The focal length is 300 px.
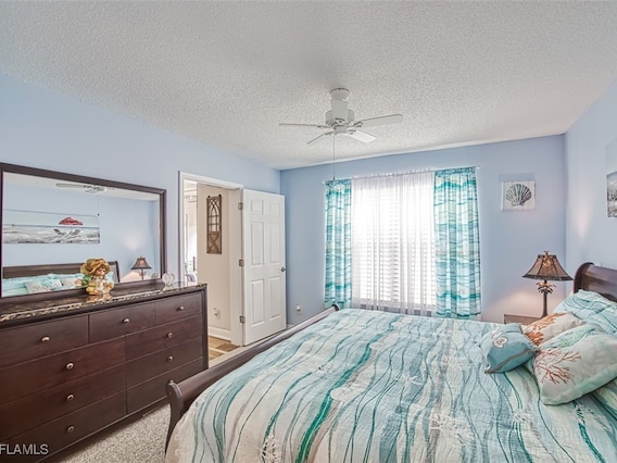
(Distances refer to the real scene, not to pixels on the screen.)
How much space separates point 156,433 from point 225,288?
2.28m

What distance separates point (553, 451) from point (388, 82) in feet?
7.10

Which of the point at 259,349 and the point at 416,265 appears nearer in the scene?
the point at 259,349

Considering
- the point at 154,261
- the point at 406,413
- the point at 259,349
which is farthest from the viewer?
the point at 154,261

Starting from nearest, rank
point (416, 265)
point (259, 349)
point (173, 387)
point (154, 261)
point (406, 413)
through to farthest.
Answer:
1. point (406, 413)
2. point (173, 387)
3. point (259, 349)
4. point (154, 261)
5. point (416, 265)

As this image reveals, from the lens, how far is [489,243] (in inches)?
140

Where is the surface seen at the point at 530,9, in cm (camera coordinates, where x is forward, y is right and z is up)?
(145, 110, 109)

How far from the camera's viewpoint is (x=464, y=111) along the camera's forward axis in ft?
8.71

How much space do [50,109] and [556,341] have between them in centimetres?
367

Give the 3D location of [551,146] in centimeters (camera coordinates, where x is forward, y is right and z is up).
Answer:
(325, 269, 94)

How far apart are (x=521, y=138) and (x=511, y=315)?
78.9 inches

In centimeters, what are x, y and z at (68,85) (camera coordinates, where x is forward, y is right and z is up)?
(230, -174, 106)

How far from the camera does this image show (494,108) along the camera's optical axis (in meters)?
2.59

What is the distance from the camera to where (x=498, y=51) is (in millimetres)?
1794

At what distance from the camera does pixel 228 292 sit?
4442 mm

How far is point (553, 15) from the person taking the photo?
1.49 m

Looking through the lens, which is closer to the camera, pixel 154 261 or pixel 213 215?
pixel 154 261

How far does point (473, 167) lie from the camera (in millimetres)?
3597

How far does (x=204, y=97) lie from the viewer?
244 cm

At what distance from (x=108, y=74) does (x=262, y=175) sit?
8.43 feet

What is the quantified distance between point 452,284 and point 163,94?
11.7 feet

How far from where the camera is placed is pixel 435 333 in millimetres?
2217
